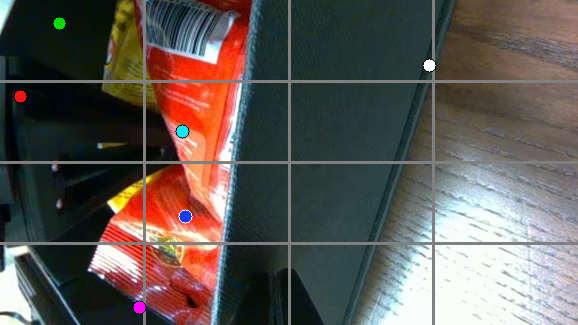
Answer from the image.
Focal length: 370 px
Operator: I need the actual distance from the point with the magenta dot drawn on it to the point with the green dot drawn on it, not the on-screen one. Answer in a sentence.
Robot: From the point with the magenta dot drawn on it to the point with the green dot drawn on it it is 160mm.
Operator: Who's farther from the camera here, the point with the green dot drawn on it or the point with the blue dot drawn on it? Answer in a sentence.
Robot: Between the point with the green dot drawn on it and the point with the blue dot drawn on it, the greater distance from the camera belongs to the point with the green dot drawn on it.
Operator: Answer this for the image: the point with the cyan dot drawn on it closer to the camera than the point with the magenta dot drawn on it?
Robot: yes
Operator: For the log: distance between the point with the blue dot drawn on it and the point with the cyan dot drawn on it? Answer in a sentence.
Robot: The Euclidean distance from the point with the blue dot drawn on it to the point with the cyan dot drawn on it measures 44mm.
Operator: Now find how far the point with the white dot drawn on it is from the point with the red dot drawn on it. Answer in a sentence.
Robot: The distance separating the point with the red dot drawn on it and the point with the white dot drawn on it is roughly 146mm.
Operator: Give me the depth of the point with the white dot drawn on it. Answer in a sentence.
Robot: As far as I can tell, the point with the white dot drawn on it is 116mm from the camera.
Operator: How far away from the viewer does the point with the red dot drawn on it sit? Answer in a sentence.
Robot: The camera's distance to the point with the red dot drawn on it comes out to 133mm.
